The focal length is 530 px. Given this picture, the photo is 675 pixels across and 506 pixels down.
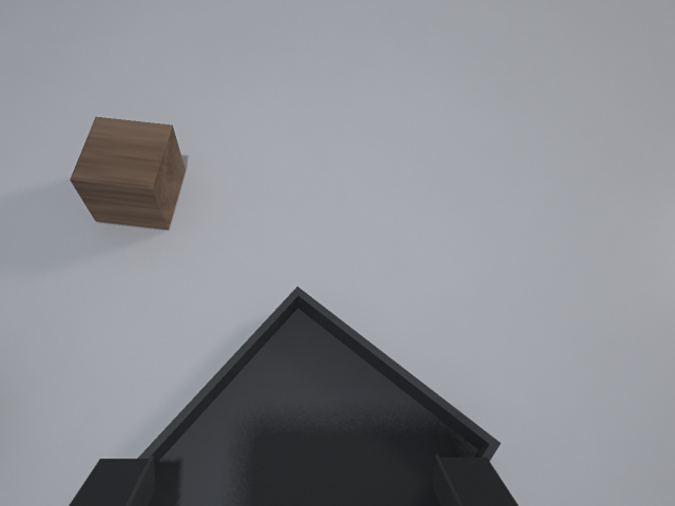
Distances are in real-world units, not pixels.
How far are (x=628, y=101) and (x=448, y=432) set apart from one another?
0.196 meters

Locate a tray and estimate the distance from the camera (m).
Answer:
[310, 424], 0.186 m

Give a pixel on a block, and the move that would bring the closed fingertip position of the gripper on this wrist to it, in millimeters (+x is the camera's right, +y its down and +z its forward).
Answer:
(130, 173), offset (-66, -91, 48)

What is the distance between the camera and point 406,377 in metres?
0.184

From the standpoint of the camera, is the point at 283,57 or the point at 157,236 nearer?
the point at 157,236

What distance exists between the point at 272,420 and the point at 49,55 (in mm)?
219

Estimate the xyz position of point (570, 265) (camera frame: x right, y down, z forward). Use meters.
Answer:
(0.097, 0.005, 0.228)

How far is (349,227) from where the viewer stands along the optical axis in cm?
22.9

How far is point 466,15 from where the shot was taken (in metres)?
0.300

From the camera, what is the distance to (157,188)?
0.200 meters

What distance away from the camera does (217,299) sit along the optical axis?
0.209 metres

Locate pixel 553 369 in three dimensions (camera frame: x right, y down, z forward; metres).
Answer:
(0.081, 0.044, 0.206)

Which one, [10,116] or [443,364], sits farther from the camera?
[10,116]

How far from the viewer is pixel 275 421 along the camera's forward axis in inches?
7.30

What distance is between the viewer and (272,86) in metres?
0.265

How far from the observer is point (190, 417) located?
17.6 cm

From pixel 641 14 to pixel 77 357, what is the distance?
13.36 inches

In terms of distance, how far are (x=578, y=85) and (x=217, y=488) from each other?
253 mm

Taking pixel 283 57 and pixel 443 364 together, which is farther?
pixel 283 57
